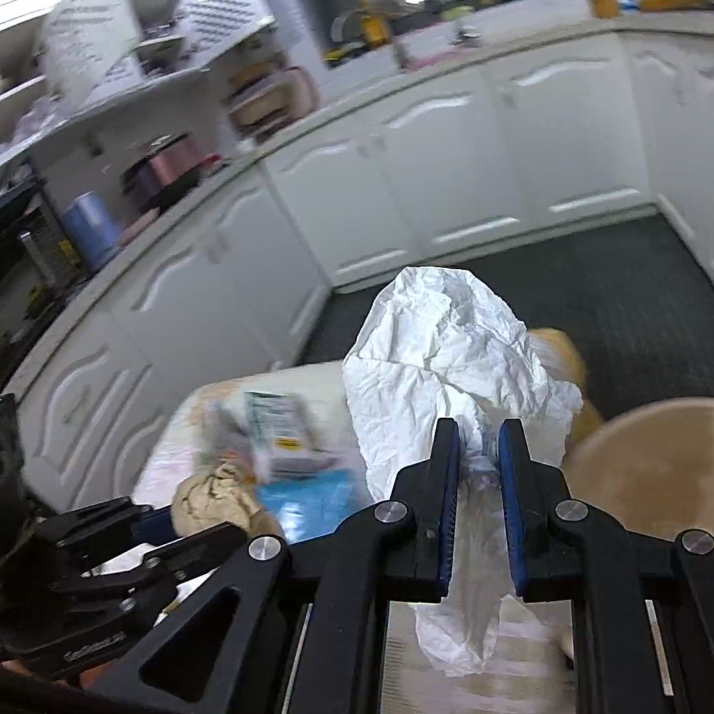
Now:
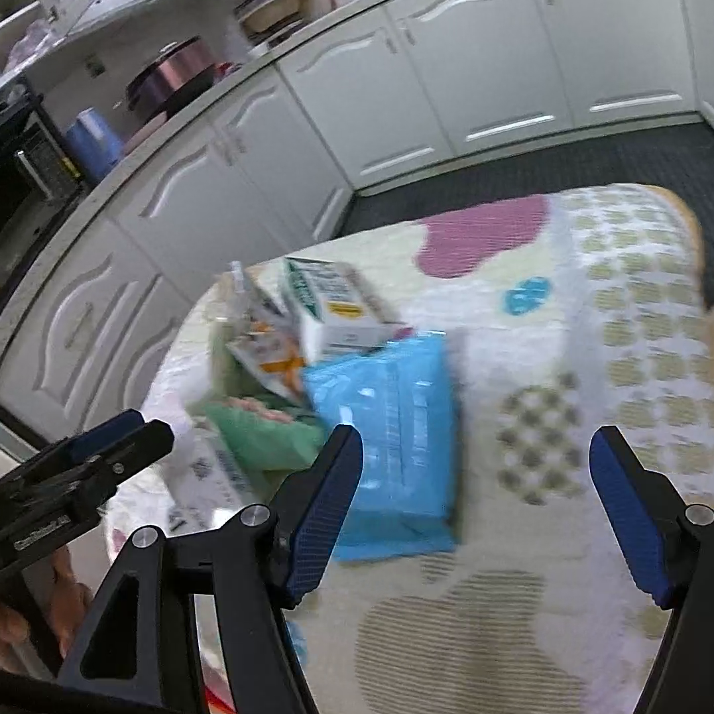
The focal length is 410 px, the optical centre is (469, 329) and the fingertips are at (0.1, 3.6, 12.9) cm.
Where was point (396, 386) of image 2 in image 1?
[320, 507]
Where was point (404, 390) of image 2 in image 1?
[325, 511]
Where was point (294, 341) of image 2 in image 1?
[250, 463]
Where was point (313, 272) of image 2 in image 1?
[267, 408]
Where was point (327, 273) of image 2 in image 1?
[279, 408]
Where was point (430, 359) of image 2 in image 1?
[345, 489]
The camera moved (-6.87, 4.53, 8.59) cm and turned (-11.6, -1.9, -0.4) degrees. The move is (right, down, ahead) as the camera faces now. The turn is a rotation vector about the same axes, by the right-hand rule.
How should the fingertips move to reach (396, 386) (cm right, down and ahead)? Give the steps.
In image 1: (320, 507)
Lens distortion: too large to triangulate
Estimated depth: about 22.5 cm
Right of the camera = (x - centre x) * depth / focal length = (396 - 469) * 22.5 / 410 = -4.0 cm
Down from the camera = (y - centre y) * depth / focal length = (386 - 329) * 22.5 / 410 = 3.1 cm
From the fingertips = (right, down, depth) - fingertips = (-4.0, 3.1, 22.5) - (0.1, 3.6, 12.9) = (-4.1, -0.5, 9.6) cm
Between the fingers? no
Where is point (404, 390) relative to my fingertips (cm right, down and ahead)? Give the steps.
In image 1: (325, 511)
Lens distortion: too large to triangulate
Estimated depth: about 22.3 cm
Right of the camera = (x - centre x) * depth / focal length = (404 - 469) * 22.3 / 410 = -3.5 cm
Down from the camera = (y - centre y) * depth / focal length = (390 - 329) * 22.3 / 410 = 3.3 cm
From the fingertips = (right, down, depth) - fingertips = (-3.5, 3.3, 22.3) - (0.1, 3.6, 12.9) = (-3.6, -0.3, 9.4) cm
Between the fingers? no
